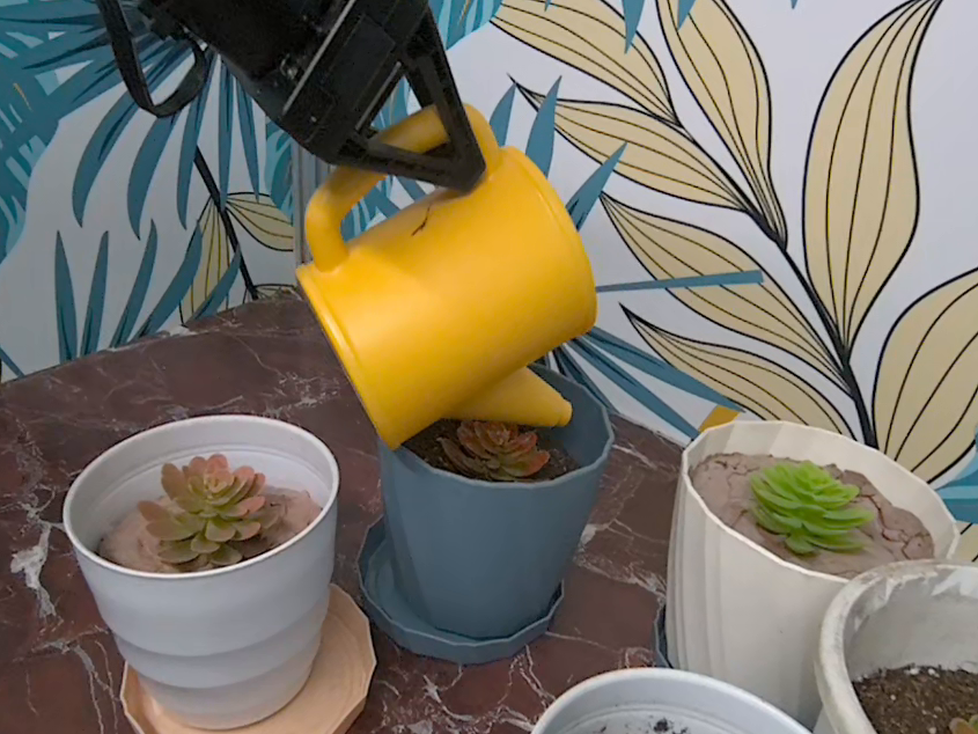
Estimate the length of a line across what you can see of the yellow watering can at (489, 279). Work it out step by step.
Real size: about 11.2 cm
Edges: (333, 347), (580, 240)
Size in pixels = sqrt((580 - 333)^2 + (347 - 240)^2) = 269 px
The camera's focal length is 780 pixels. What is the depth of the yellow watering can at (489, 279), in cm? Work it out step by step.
Distance from the camera = focal length * real size / size in pixels = 780 * 11.2 / 269 = 32.5 cm
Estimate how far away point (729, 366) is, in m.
0.610
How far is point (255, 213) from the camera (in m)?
0.809
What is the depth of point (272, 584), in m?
0.314
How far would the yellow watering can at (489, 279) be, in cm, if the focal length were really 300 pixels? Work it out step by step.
Distance from the camera = focal length * real size / size in pixels = 300 * 11.2 / 269 = 12.5 cm
